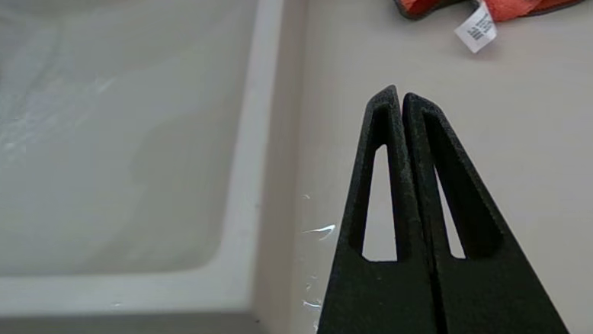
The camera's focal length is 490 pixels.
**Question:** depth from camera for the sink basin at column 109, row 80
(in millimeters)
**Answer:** 393 mm

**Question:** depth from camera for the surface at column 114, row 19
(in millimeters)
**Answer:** 420 mm

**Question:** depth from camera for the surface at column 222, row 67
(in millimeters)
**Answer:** 344 mm

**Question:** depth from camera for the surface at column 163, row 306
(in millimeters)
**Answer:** 197 mm

